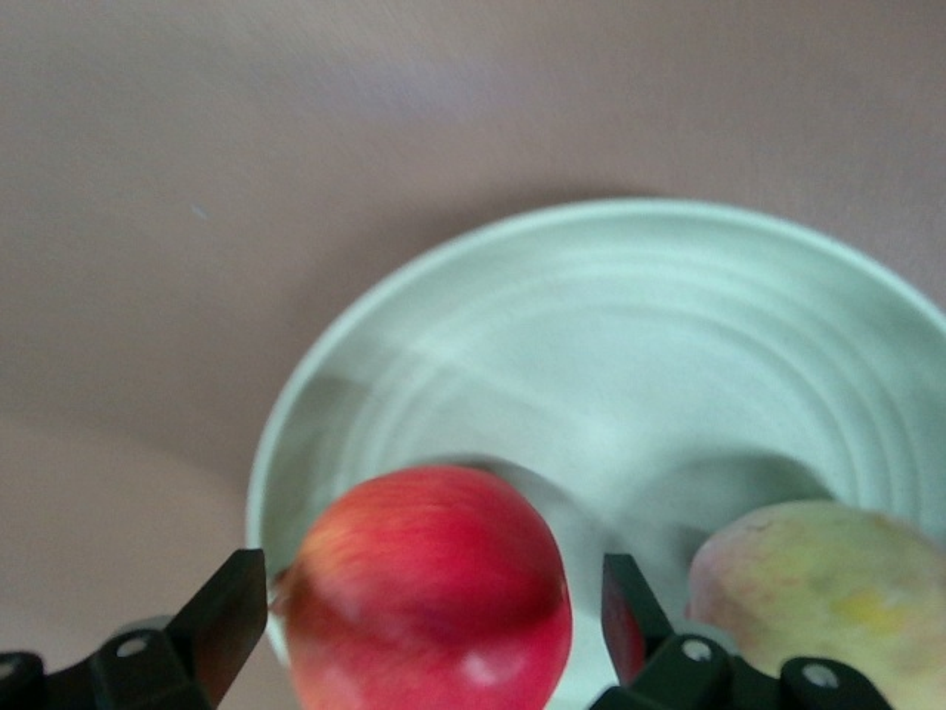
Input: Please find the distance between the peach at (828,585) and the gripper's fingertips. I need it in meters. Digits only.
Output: 0.101
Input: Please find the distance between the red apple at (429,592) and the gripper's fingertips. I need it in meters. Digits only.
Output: 0.025
